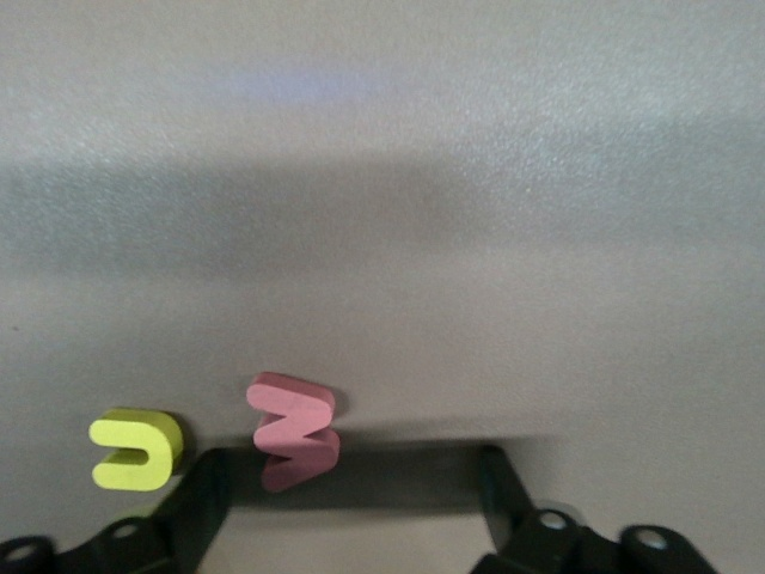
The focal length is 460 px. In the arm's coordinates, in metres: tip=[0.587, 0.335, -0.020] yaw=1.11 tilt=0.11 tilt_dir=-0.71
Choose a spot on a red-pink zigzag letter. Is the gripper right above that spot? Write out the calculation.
Red-pink zigzag letter: pixel (293, 433)
Spot straight below the gripper: (354, 457)
Gap right in the picture ≈ -0.015 m
Gap up in the picture ≈ 0.023 m
Picture right, in the arm's axes = (cos(yaw), sin(yaw)) = (cos(1.11), sin(1.11)) = (0.445, 0.896)
Picture up, in the arm's axes = (-sin(yaw), cos(yaw)) = (-0.896, 0.445)
Move = gap right × picture right + gap up × picture up = -0.015 × (0.445, 0.896) + 0.023 × (-0.896, 0.445) = (-0.027, -0.003) m
New position = tip + move = (0.587, 0.335) + (-0.027, -0.003) = (0.560, 0.332) m
Distance to move = √((-0.027)² + (-0.003)²) = 0.027 m
Lined up (within 0.02 m)? 0.027 ≥ 0.02, so no
